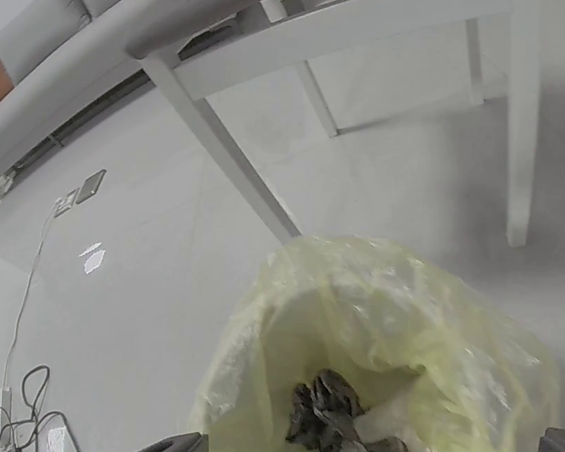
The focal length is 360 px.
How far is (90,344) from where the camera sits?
816 mm

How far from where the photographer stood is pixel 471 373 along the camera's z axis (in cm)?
19.6

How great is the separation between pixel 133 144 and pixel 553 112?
4.595 ft

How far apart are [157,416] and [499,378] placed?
1.988 ft

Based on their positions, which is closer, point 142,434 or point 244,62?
point 244,62

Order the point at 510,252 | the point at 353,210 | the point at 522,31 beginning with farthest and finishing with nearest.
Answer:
1. the point at 353,210
2. the point at 510,252
3. the point at 522,31

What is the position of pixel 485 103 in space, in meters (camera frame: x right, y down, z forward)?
(0.416, -0.270, 0.668)

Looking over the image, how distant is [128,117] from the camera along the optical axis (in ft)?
5.51

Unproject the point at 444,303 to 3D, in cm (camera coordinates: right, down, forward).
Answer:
(11.3, 5.5, 23.4)

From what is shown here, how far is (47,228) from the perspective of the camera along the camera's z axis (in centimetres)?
138.9

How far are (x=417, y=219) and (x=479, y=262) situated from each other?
137 millimetres

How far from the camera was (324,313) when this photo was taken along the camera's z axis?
29.5 centimetres

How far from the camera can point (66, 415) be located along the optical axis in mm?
723

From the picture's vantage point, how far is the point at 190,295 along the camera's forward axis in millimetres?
735

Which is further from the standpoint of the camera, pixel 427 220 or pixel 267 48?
pixel 427 220

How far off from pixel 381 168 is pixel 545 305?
0.40 metres

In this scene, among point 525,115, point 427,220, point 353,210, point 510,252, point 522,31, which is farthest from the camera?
point 353,210

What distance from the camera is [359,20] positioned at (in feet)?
0.91

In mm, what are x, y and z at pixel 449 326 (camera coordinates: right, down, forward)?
(113, 69, 223)

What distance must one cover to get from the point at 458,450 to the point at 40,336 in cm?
114.4

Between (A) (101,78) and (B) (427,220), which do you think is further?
(A) (101,78)

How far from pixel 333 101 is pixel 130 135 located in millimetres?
955

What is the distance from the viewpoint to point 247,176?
17.78 inches
